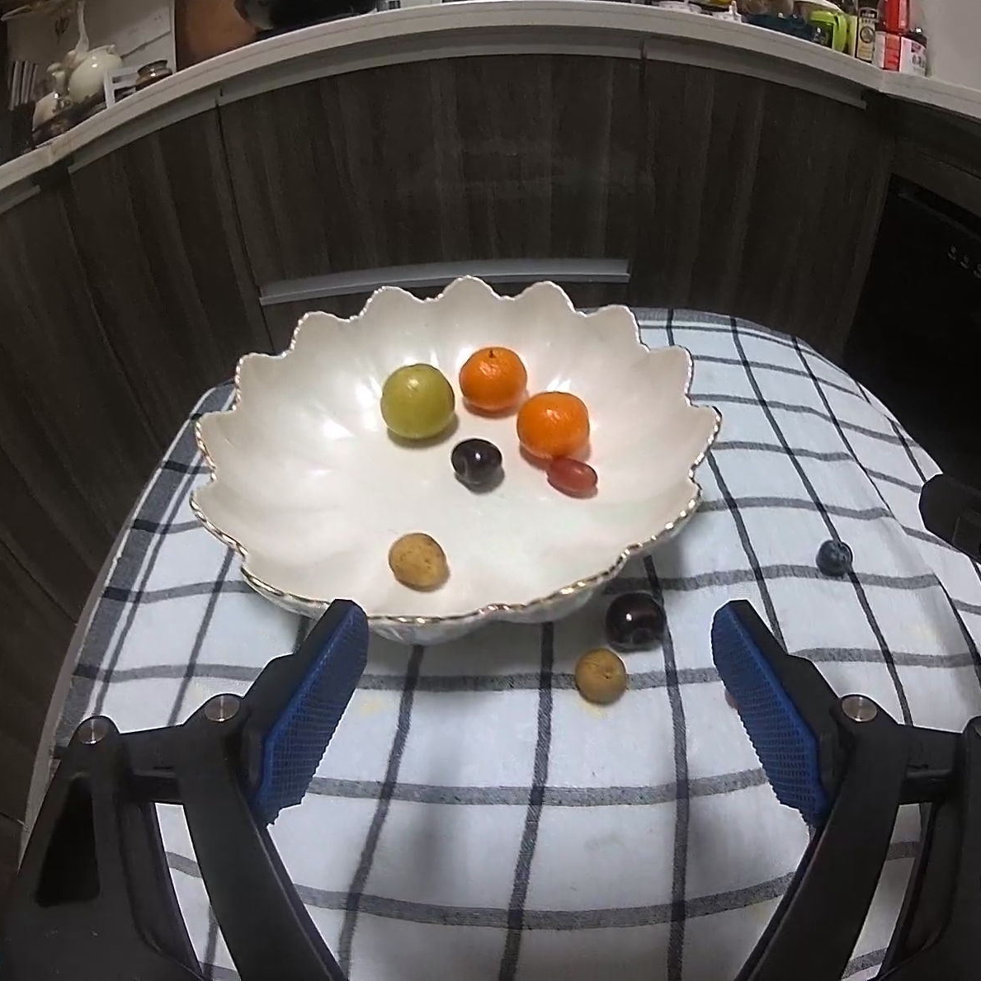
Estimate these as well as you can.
Is the blueberry's center x pixel coordinate greater than the red tomato near (573, 476)'s?
yes
From the camera's view, is it untrue that the tan longan is not to the left of the red tomato near (573, 476)?
yes
Moving rightward in the image from the dark grape near (476, 464), is the gripper heading toward or away from the blueberry?
toward
